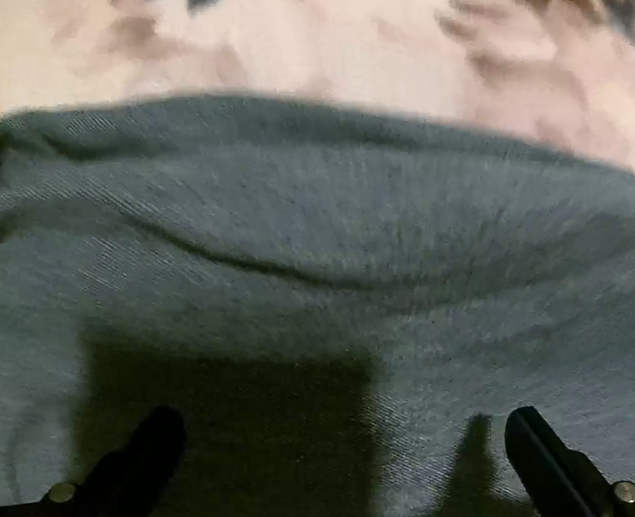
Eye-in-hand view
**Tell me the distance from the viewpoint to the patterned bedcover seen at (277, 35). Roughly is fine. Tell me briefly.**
About 121 millimeters.

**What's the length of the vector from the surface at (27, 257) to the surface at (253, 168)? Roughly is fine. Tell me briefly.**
Around 95 millimeters.

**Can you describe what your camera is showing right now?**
A rumpled grey-green cloth lies over a pale pinkish patterned fabric, with the two dark tips of my gripper at the bottom and shadows falling across the cloth.

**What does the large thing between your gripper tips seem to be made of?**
It seems to be made of woven fabric.

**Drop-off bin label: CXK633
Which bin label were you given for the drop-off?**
CXK633

